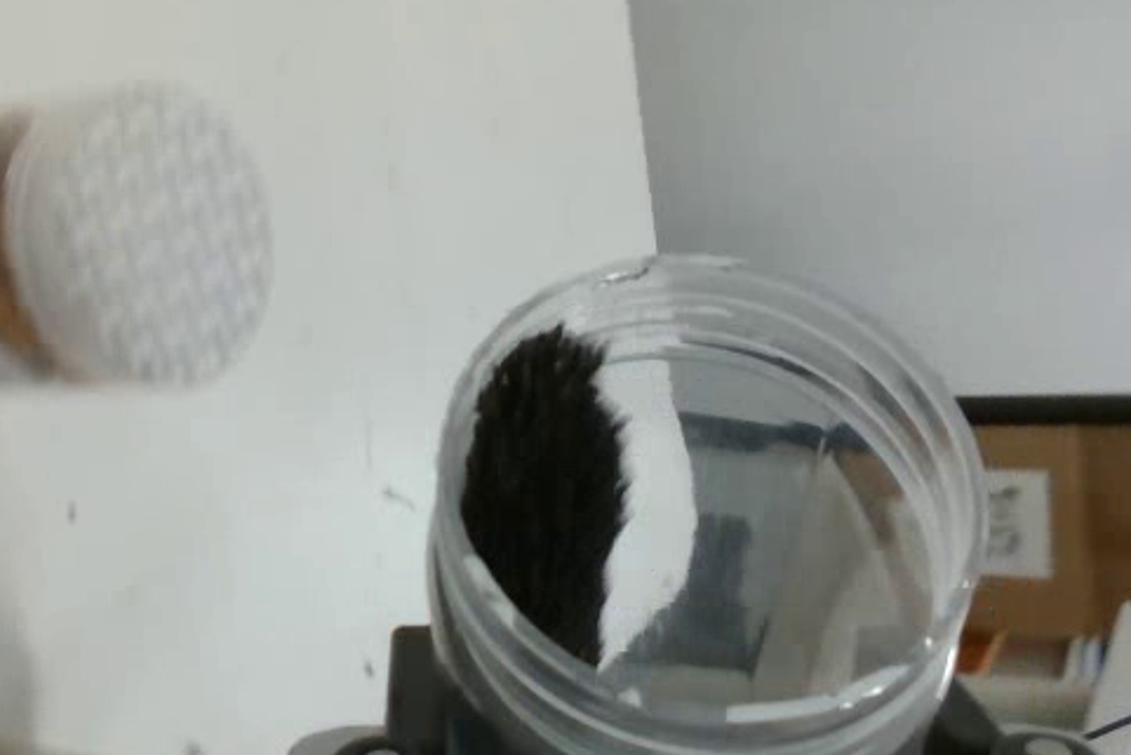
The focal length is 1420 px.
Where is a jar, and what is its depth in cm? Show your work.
Position in the image: (83, 238)
Endpoints: (3, 111), (7, 381)
Size in pixels = sqrt((7 - 3)^2 + (381 - 111)^2) = 270 px
Real size ≈ 5.7 cm
Depth = focal length * real size / size in pixels = 1420 * 5.7 / 270 = 30.0 cm
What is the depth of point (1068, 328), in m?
1.016
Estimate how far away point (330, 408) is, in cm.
54.1
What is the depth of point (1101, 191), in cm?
93.8
